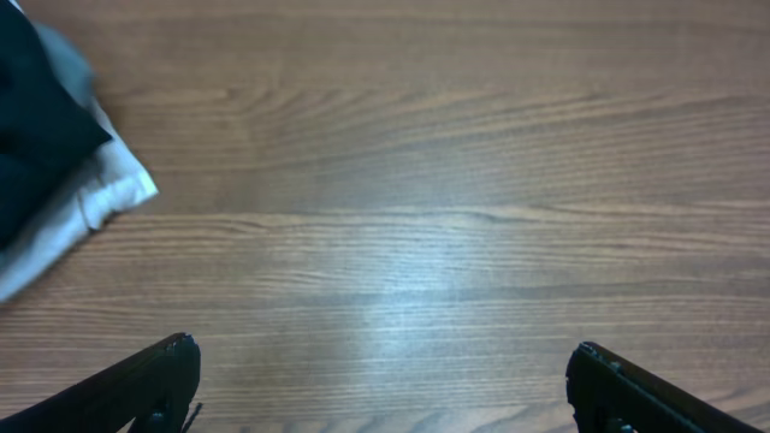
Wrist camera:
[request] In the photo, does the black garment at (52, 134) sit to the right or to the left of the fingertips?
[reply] left
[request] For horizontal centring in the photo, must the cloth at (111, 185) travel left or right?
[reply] right
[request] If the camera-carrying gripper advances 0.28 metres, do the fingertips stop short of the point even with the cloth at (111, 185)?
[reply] no
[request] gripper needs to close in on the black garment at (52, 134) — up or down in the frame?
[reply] up
